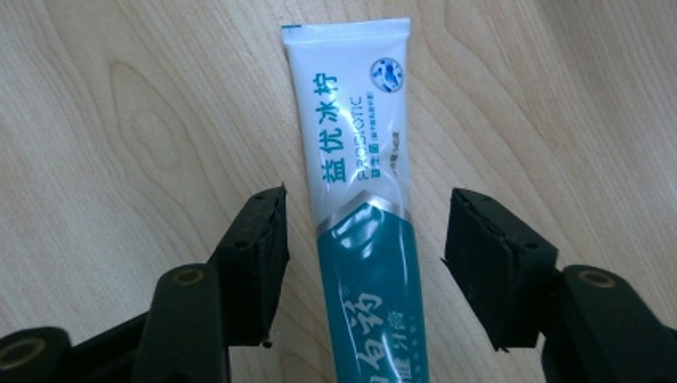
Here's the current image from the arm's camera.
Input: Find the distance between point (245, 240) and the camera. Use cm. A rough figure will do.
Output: About 7 cm.
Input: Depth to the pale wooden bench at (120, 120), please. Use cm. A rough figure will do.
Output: About 13 cm.
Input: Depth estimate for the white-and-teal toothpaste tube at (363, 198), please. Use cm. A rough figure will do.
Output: About 12 cm.
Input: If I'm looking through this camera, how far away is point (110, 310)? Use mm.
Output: About 126 mm.
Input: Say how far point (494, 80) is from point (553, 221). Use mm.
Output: About 62 mm.
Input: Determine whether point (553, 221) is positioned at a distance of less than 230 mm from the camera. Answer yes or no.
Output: Yes.
